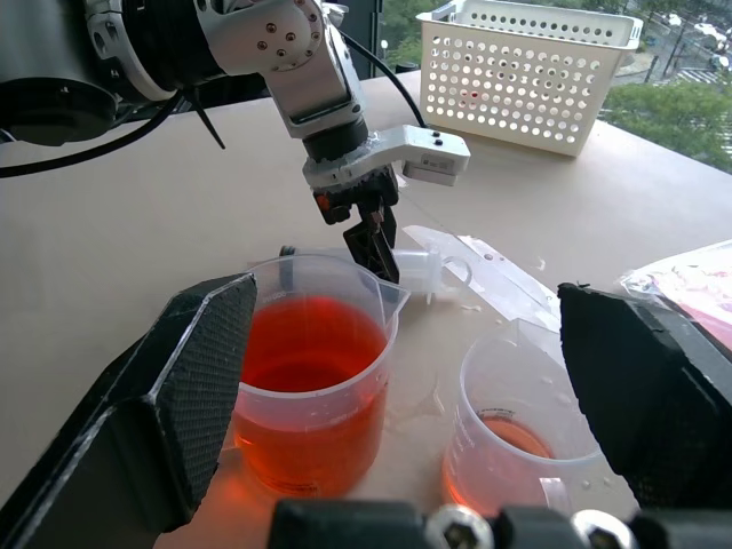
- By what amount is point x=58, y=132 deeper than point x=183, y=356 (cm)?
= 16
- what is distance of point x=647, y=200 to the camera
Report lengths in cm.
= 48
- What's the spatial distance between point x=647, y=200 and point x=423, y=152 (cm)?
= 33
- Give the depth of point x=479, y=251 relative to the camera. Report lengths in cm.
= 40
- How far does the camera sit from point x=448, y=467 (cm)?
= 25
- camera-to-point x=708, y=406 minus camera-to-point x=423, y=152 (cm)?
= -22
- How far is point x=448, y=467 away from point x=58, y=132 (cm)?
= 27
